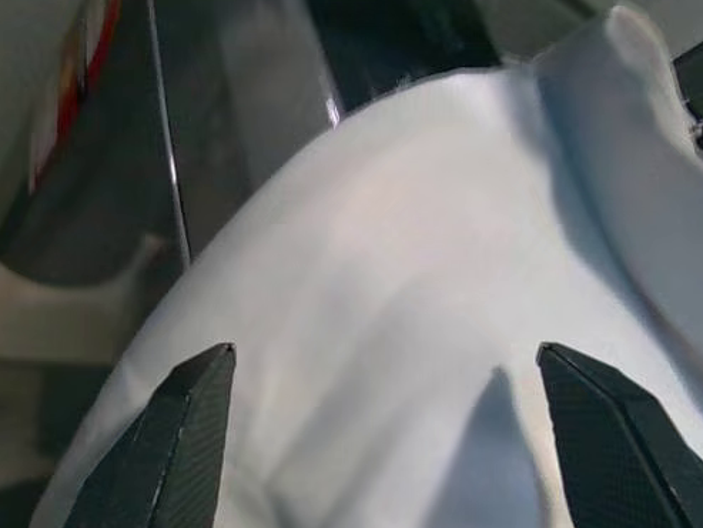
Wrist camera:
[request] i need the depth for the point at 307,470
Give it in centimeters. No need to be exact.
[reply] roughly 11 centimeters
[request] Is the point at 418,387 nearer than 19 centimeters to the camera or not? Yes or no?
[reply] yes
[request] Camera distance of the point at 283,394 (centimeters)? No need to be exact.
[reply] roughly 12 centimeters
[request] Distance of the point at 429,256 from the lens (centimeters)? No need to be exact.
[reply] roughly 14 centimeters
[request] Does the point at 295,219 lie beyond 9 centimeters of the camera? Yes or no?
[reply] yes
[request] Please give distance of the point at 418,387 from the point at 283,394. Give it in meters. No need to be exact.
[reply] roughly 0.03 meters
